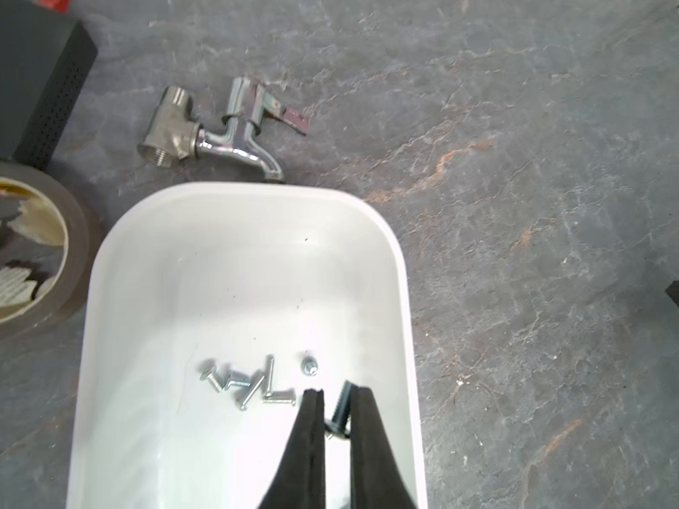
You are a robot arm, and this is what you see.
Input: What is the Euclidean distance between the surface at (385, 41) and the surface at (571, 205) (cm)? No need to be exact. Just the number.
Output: 26
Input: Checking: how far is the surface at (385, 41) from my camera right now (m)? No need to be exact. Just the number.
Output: 0.29
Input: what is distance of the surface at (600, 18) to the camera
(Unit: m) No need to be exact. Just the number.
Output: 0.41
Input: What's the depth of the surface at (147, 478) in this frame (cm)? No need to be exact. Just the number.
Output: 17
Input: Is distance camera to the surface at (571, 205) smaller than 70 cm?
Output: yes
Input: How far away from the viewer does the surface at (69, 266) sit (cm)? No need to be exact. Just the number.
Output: 17
